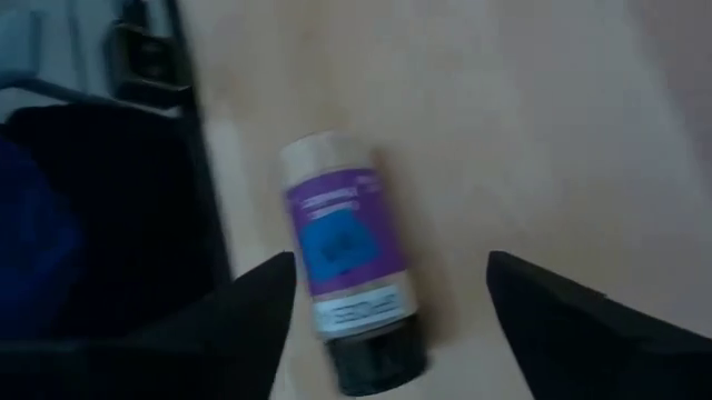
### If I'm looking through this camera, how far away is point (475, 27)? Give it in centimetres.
Approximately 17 centimetres.

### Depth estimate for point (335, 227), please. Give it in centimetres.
Approximately 15 centimetres.

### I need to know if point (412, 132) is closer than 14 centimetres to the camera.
No.

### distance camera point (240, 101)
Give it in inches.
Approximately 10 inches.

